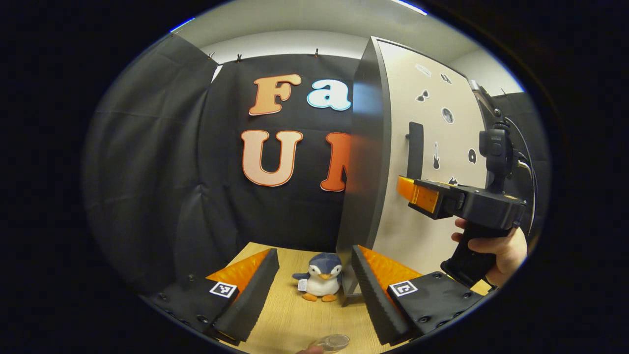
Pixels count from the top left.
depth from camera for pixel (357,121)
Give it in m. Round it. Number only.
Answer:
0.49
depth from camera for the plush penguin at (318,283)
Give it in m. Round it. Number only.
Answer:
0.38
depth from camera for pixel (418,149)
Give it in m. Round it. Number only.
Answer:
0.22
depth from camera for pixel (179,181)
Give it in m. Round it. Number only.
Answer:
0.57
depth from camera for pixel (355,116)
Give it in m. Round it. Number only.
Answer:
0.52
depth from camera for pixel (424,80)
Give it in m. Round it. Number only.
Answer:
0.23
